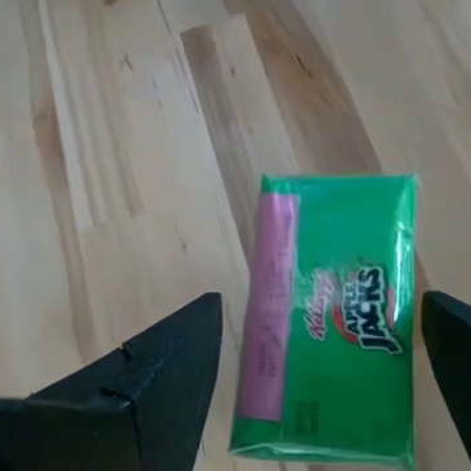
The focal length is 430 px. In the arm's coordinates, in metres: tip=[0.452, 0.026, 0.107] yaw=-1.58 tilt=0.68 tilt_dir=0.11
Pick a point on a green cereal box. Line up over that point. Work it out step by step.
Green cereal box: at (327, 319)
Going straight down, the gripper lands at: (327, 307)
Gap right in the image ≈ 0.000 m
Gap up in the image ≈ -0.004 m
Image right, in the arm's axes = (cos(yaw), sin(yaw)) = (cos(-1.58), sin(-1.58)) = (-0.009, -1.000)
Image up, in the arm's axes = (-sin(yaw), cos(yaw)) = (1.000, -0.009)
Move = gap right × image right + gap up × image up = 0.000 × (-0.009, -1.000) + (-0.004) × (1.000, -0.009) = (-0.004, 0.000) m
Goal = tip + move = (0.452, 0.026) + (-0.004, 0.000) = (0.448, 0.026) m
Length of the move = √((-0.004)² + 0.000²) = 0.004 m
Lined up before moving (within 0.02 m)? 0.004 < 0.02, so yes
